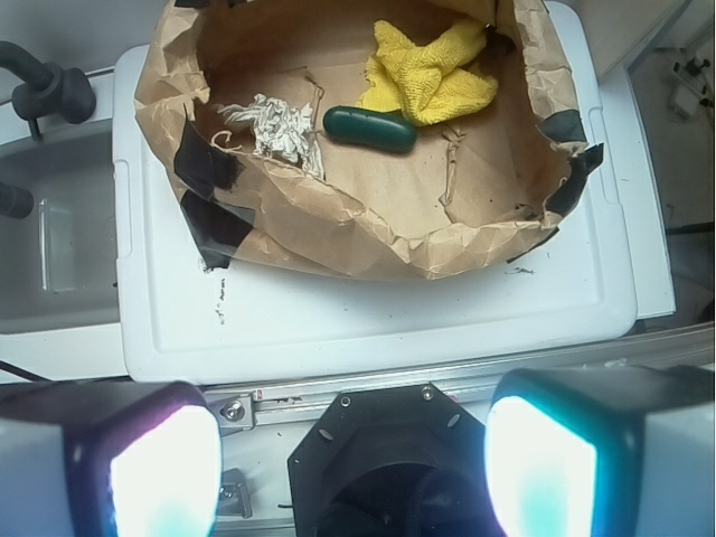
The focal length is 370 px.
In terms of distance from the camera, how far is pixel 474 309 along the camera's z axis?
0.28 metres

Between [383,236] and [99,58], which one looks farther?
[99,58]

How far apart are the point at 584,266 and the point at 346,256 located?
0.21 meters

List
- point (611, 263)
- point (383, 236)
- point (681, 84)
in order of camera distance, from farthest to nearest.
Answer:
1. point (681, 84)
2. point (611, 263)
3. point (383, 236)

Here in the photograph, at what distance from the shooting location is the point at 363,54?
0.969 feet

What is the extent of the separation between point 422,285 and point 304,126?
0.14 metres

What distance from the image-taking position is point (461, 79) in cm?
26.7

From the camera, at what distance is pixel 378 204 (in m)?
0.29

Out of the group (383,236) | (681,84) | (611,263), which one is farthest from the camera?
(681,84)

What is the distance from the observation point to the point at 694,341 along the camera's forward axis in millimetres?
275

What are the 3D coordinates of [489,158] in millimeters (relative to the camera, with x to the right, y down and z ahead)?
(117, -90, 284)

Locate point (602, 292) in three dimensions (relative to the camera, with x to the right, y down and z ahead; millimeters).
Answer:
(205, 15, 277)

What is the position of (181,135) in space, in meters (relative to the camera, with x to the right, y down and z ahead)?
(-0.081, -0.071, 0.186)

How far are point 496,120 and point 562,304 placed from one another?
15.3 cm

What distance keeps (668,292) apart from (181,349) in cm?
39.1

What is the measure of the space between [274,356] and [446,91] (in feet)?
0.78

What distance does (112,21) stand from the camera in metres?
0.29

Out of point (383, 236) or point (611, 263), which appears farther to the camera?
point (611, 263)

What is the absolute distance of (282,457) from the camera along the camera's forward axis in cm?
28.1

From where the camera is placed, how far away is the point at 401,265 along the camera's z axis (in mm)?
173

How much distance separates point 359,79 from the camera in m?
0.30

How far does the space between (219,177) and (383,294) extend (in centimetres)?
15.1
